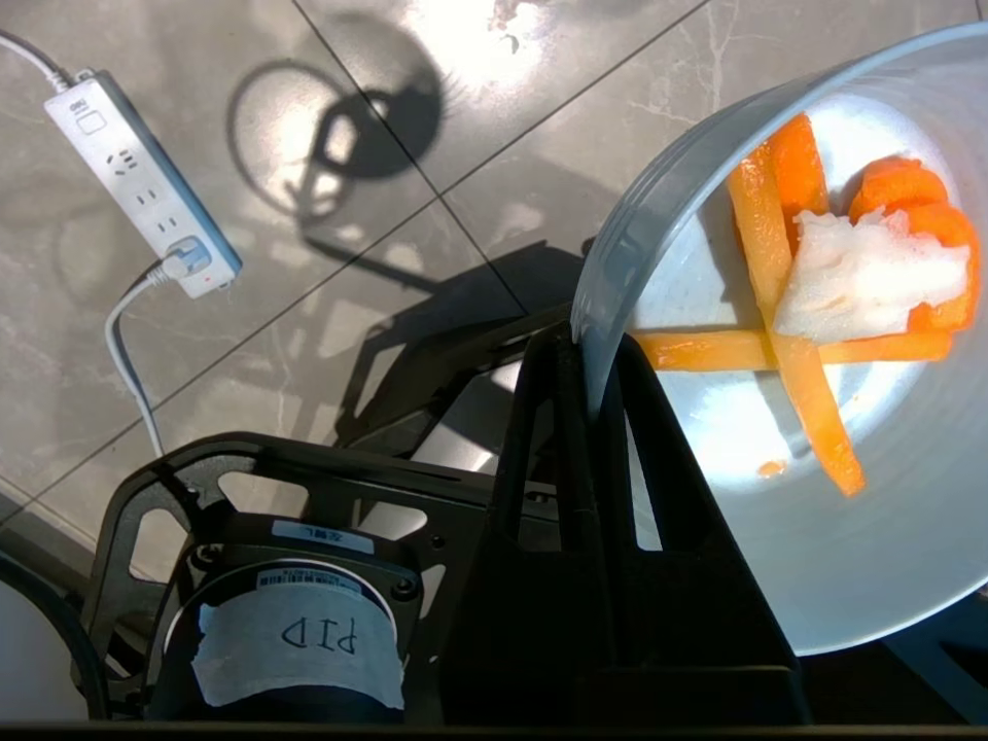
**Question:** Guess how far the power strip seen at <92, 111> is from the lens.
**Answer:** It's roughly 0.597 m from the lens.

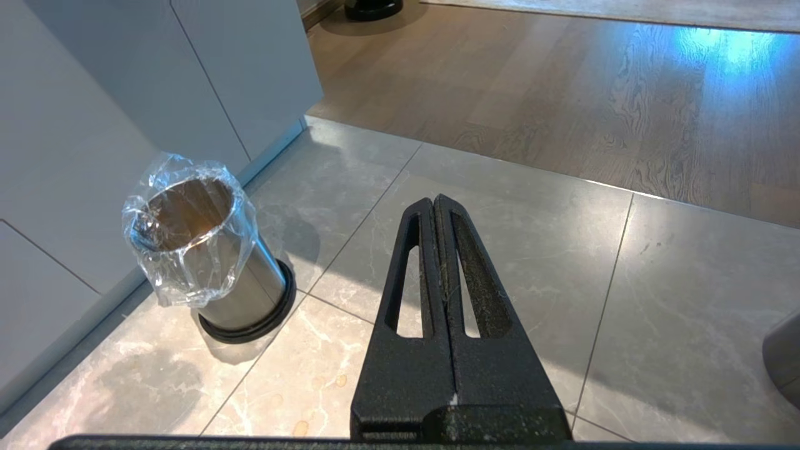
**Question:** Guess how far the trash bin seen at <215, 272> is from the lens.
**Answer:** It's roughly 0.681 m from the lens.

